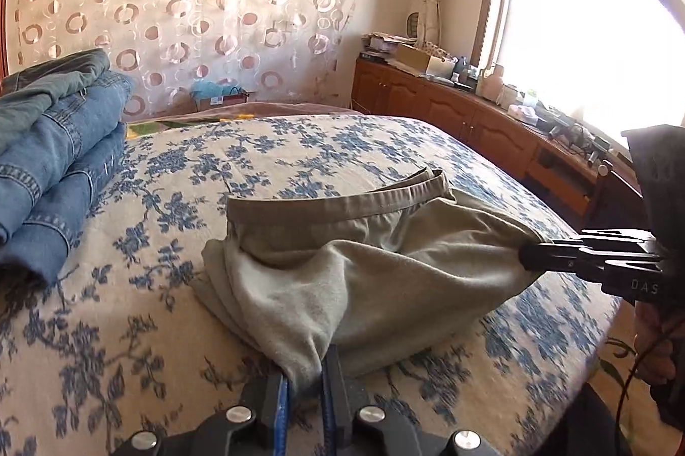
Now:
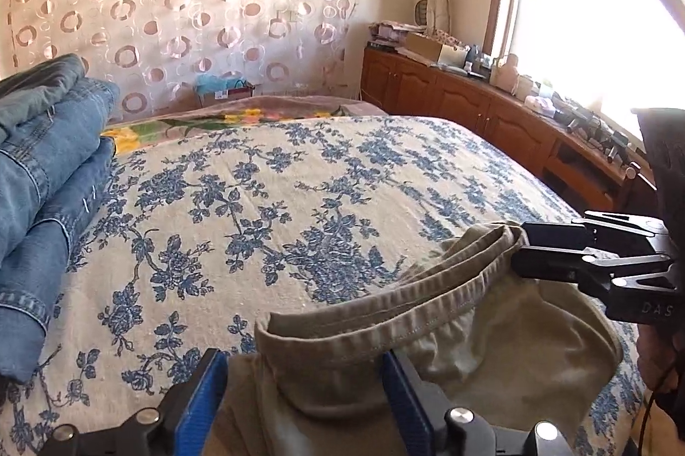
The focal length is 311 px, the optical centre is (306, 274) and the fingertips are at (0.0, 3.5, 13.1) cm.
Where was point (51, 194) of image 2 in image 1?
[80, 155]
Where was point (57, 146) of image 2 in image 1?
[89, 118]
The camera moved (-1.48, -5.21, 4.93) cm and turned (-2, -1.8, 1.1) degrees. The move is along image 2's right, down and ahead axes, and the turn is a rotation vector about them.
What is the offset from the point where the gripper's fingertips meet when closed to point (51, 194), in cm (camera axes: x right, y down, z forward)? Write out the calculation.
In image 1: (80, 155)
Lens distortion: too large to triangulate
Depth ≈ 15.6 cm
Right of the camera ≈ -17.8 cm
Down from the camera ≈ -5.5 cm
Offset = (right, down, depth) - fingertips = (-17.8, -5.5, 15.6) - (0.0, 3.5, 13.1) = (-17.8, -9.0, 2.5) cm
Is that point where the fingertips would close? no
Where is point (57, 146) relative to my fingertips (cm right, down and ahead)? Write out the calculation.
In image 1: (89, 118)
Lens distortion: significant, but it mostly cancels in the depth
Without the rotation = (89, 118) rotated by (2, 1.8, -1.1) degrees = (97, 112)
Disparity in x = 97 - 57 = 40 px
Pixels from centre = 97 - 306 = -209 px
Depth = (focal length * move right - pixels from centre * move ahead) / disparity = (311 * (-1.48) - (-209) * 4.93) / 40 = (-460.28 - (-1030.37)) / 40 = 570.09 / 40 = 14.3 cm
Right of the camera ≈ -16.6 cm
Down from the camera ≈ -8.5 cm
Offset = (right, down, depth) - fingertips = (-16.6, -8.5, 14.3) - (0.0, 3.5, 13.1) = (-16.6, -12.0, 1.2) cm
Is that point where the fingertips would close? no
